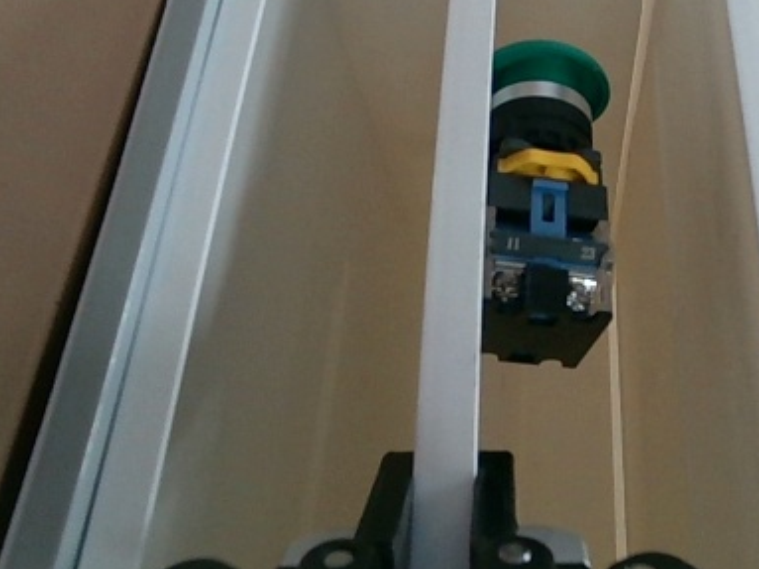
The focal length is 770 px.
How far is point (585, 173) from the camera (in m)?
0.186
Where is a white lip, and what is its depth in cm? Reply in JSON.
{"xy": [454, 119], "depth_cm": 18.1}
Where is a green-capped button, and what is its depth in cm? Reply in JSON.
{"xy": [547, 221], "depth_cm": 17.9}
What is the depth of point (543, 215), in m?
0.180
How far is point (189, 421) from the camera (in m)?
0.168
